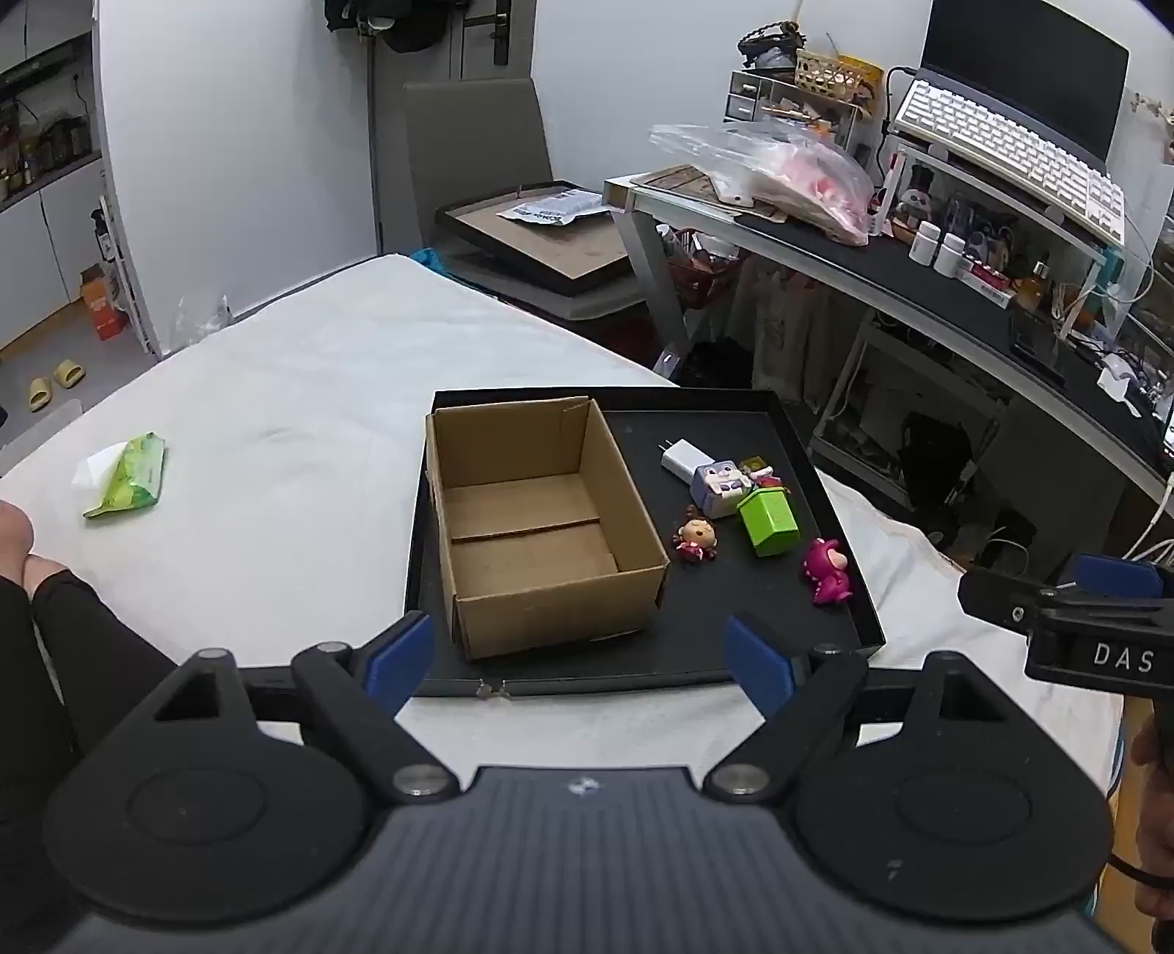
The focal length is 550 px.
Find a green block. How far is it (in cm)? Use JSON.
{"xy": [768, 518], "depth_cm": 47.4}
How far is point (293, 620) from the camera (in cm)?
41.0
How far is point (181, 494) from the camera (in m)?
0.496
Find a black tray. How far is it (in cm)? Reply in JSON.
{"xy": [735, 425], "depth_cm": 62.2}
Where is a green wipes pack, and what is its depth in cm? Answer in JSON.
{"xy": [124, 475], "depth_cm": 46.1}
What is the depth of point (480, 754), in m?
0.353
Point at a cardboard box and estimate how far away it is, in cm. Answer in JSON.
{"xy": [552, 551], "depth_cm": 47.3}
